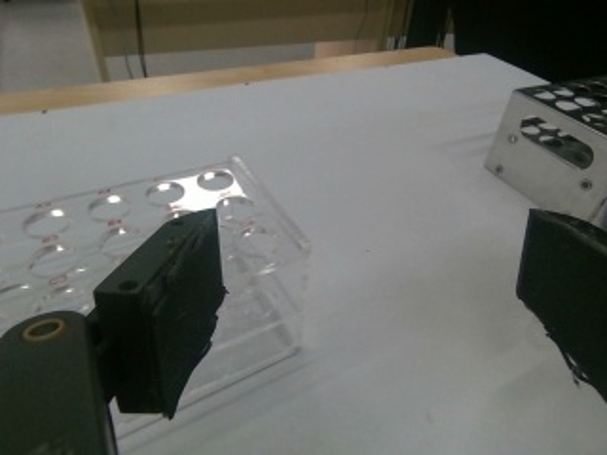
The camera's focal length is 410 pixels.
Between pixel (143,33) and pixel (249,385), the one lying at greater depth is pixel (143,33).
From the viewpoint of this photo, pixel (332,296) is 24.4 cm away.
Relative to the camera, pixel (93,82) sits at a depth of 206.0 cm.
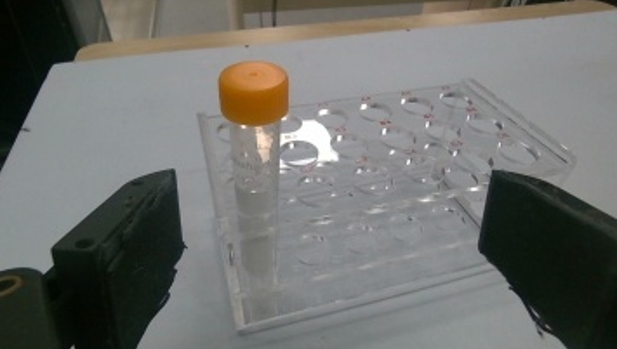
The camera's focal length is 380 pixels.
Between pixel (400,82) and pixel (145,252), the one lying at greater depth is pixel (400,82).
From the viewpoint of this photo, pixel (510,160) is 17.1 cm away.
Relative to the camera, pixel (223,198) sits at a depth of 14.1 cm.
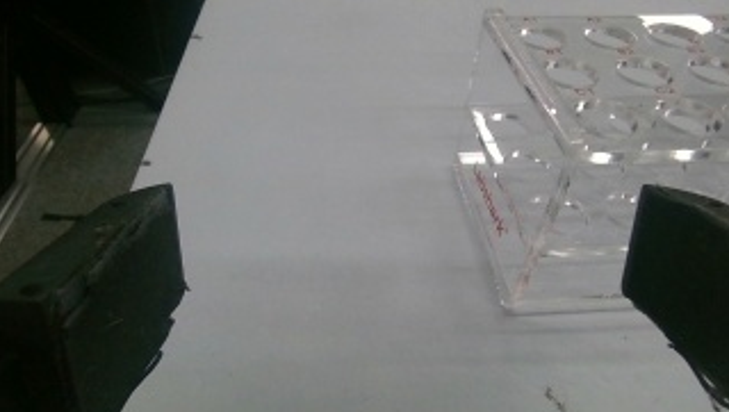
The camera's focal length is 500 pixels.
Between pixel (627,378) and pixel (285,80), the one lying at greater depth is pixel (285,80).
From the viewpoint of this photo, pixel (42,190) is 116.0 cm away.
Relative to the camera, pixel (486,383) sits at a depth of 15.5 cm.
